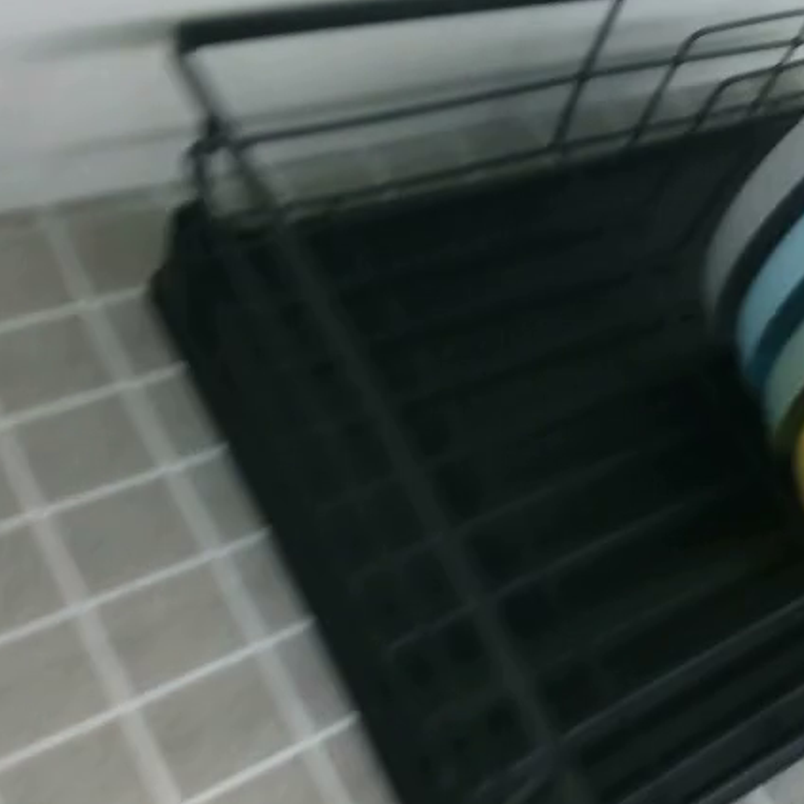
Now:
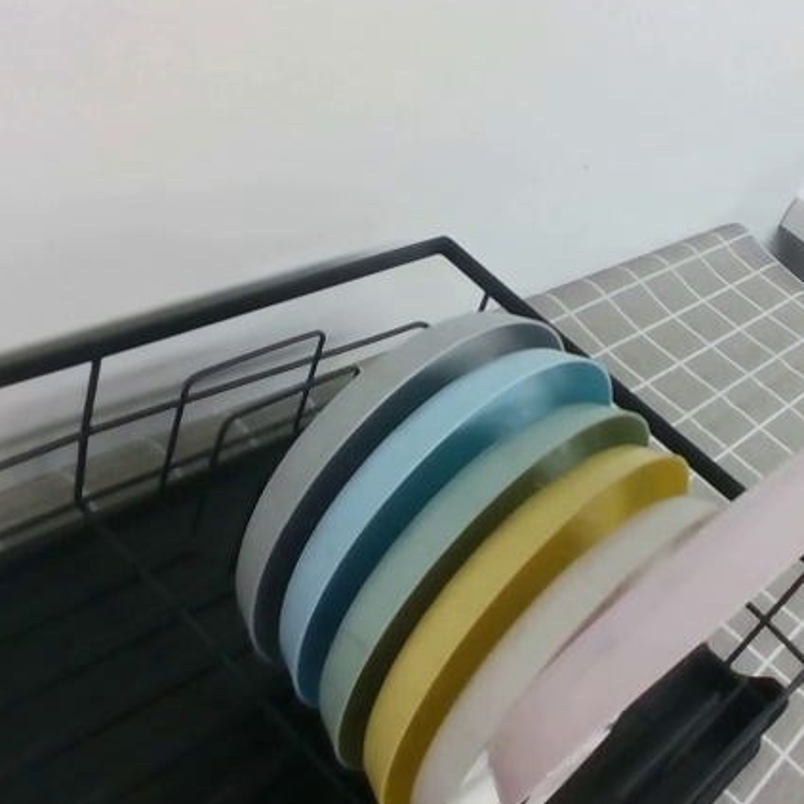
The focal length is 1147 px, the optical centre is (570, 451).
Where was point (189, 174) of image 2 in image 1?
out of view
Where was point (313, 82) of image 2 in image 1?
out of view
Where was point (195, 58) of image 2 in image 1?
out of view
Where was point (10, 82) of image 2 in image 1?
out of view
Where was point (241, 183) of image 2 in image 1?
out of view
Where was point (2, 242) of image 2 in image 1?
out of view
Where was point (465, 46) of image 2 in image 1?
out of view
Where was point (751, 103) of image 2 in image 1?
out of view
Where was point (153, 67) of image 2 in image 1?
out of view
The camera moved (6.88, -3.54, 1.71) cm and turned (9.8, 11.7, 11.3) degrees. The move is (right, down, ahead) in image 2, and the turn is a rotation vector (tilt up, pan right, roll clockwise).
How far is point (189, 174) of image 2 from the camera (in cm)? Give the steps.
Match in image 1: out of view, so can't triangulate
Estimated depth ≈ 43.6 cm
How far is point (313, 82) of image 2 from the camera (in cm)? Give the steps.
Match in image 1: out of view, so can't triangulate
Estimated depth ≈ 44.9 cm
